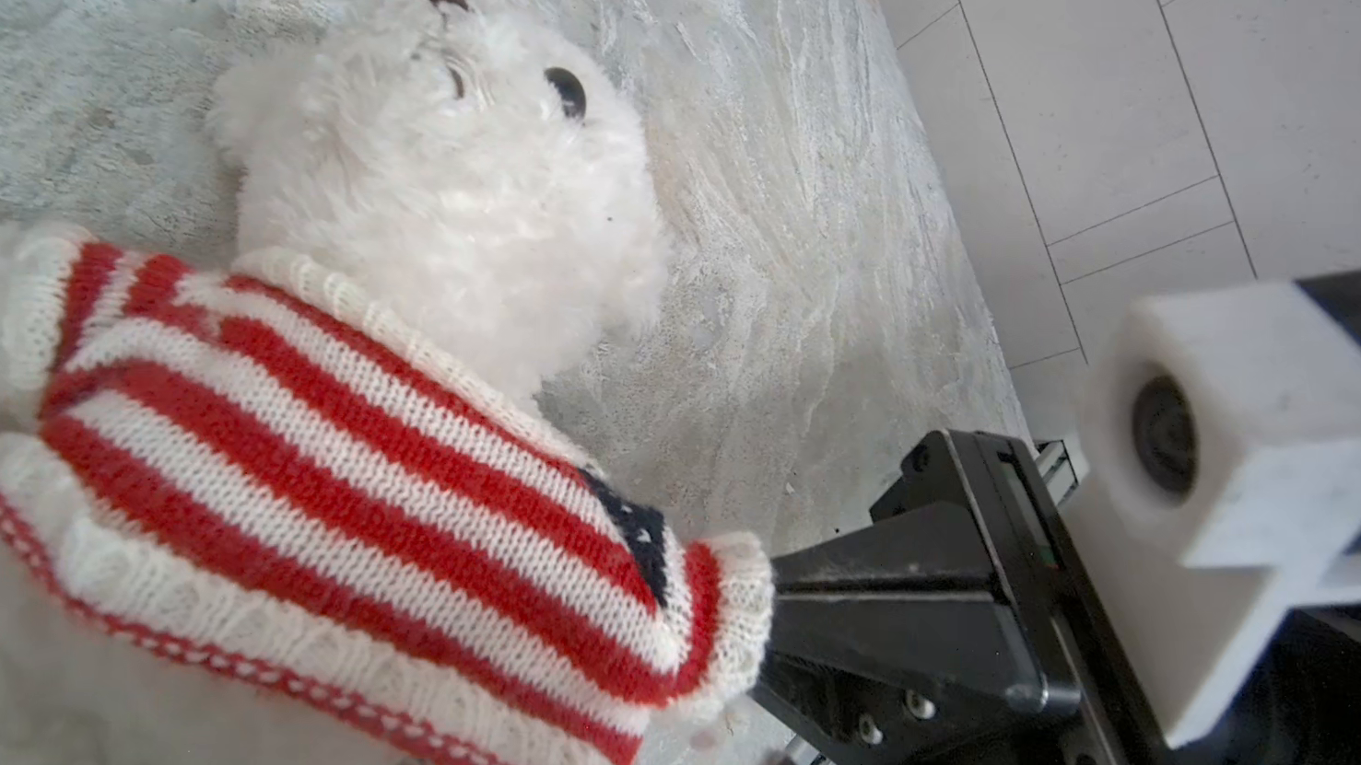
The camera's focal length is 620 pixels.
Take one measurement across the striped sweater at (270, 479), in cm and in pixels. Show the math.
Real span ≈ 17.4 cm
Edges: (10, 359), (736, 694)
Span in the image = √((736 - 10)² + (694 - 359)²) = 800 px
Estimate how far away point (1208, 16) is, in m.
0.490
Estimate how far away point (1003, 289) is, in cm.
63.4
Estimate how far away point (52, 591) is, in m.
0.104
